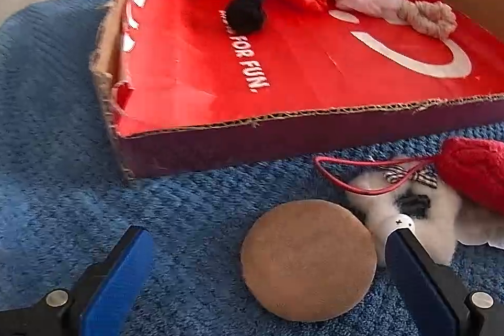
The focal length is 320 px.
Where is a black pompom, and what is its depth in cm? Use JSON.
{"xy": [245, 13], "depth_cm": 24.7}
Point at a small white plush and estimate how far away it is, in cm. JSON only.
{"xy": [407, 208], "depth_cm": 14.0}
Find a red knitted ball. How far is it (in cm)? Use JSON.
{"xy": [495, 179], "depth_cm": 12.9}
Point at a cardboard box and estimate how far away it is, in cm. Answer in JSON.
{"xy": [323, 129], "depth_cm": 14.5}
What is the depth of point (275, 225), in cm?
12.8
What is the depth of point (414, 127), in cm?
16.8
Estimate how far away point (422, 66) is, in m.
0.251
